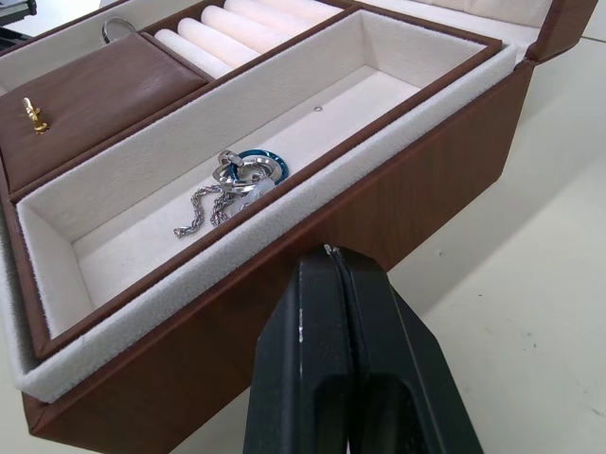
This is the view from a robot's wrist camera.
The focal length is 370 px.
| deeper of the point at (51,404) and the point at (379,48) | The point at (379,48). |
| farther from viewpoint the point at (95,251) vs the point at (232,321) | The point at (95,251). |
| the point at (548,358) distance to camera | 4.2 inches. |
| the point at (526,158) depth (from camera) | 6.0 inches. |
| true distance the point at (548,358) to the point at (379,48) | 5.5 inches. |
